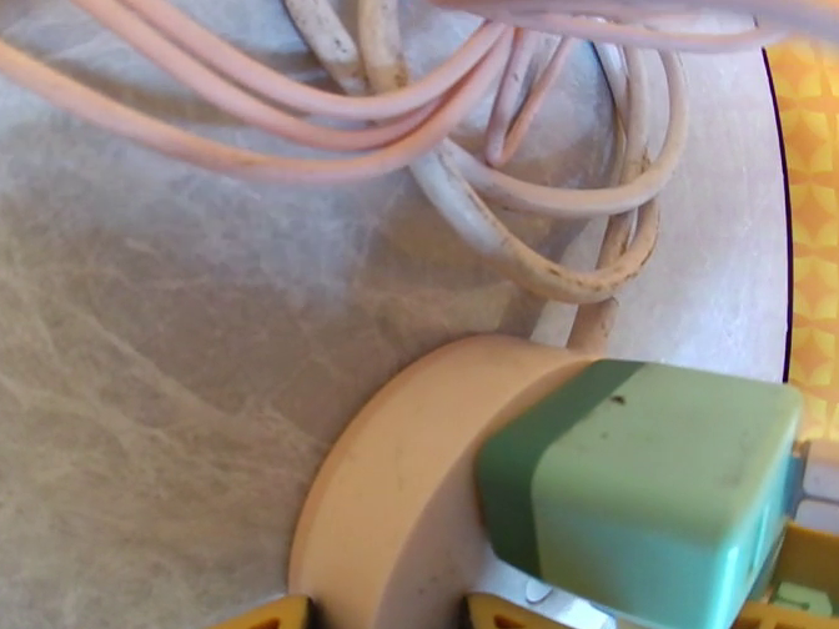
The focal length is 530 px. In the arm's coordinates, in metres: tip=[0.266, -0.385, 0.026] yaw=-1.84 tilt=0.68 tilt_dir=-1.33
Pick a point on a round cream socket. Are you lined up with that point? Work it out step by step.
Round cream socket: at (400, 496)
Spot straight below the gripper: (389, 605)
Gap right in the image ≈ -0.001 m
Gap up in the image ≈ 0.026 m
Image right, in the arm's axes = (cos(yaw), sin(yaw)) = (cos(-1.84), sin(-1.84)) = (-0.266, -0.964)
Image up, in the arm's axes = (-sin(yaw), cos(yaw)) = (0.964, -0.266)
Move = gap right × image right + gap up × image up = -0.001 × (-0.266, -0.964) + 0.026 × (0.964, -0.266) = (0.025, -0.006) m
New position = tip + move = (0.266, -0.385) + (0.025, -0.006) = (0.291, -0.391) m
Distance to move = √(0.025² + (-0.006)²) = 0.026 m
Lined up (within 0.02 m)? 0.026 ≥ 0.02, so no
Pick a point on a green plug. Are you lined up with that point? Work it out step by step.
Green plug: at (643, 496)
Spot straight below the gripper: (389, 605)
Gap right in the image ≈ 0.013 m
Gap up in the image ≈ 0.034 m
Image right, in the arm's axes = (cos(yaw), sin(yaw)) = (cos(-1.84), sin(-1.84)) = (-0.266, -0.964)
Image up, in the arm's axes = (-sin(yaw), cos(yaw)) = (0.964, -0.266)
Move = gap right × image right + gap up × image up = 0.013 × (-0.266, -0.964) + 0.034 × (0.964, -0.266) = (0.029, -0.022) m
New position = tip + move = (0.266, -0.385) + (0.029, -0.022) = (0.295, -0.407) m
Distance to move = √(0.029² + (-0.022)²) = 0.036 m
Lined up (within 0.02 m)? 0.036 ≥ 0.02, so no
